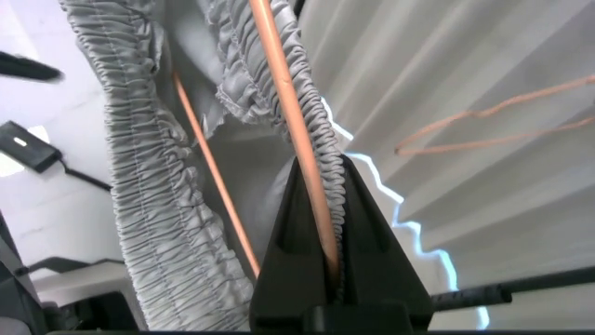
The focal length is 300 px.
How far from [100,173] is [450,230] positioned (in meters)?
1.389

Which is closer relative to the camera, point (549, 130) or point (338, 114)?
point (549, 130)

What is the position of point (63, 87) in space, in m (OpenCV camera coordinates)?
(-0.955, -0.333, 1.226)

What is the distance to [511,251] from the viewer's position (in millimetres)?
1076

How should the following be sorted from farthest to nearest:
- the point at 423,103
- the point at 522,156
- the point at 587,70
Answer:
the point at 423,103 → the point at 522,156 → the point at 587,70

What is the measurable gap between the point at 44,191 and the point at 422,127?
1404 millimetres

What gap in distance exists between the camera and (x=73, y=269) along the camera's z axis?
2.493ft

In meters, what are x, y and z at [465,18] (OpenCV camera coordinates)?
(0.531, -0.466, 0.924)

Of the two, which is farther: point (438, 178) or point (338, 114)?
point (338, 114)

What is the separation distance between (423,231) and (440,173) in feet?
0.993

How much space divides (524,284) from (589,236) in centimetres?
63.7

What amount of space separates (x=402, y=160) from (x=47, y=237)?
1.346m

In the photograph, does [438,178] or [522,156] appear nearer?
[522,156]

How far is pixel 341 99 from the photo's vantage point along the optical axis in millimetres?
1503

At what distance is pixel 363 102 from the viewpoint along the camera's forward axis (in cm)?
140.8

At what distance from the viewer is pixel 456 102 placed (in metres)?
1.046

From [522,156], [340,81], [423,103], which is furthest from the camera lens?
[340,81]

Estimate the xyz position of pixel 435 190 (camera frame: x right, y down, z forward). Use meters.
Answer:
(0.575, 0.093, 1.224)

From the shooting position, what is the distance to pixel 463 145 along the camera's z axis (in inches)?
42.75

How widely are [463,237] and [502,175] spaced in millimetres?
318

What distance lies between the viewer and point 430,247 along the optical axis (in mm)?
1318

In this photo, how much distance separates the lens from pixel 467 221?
3.812 feet

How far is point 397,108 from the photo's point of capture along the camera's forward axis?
49.52 inches
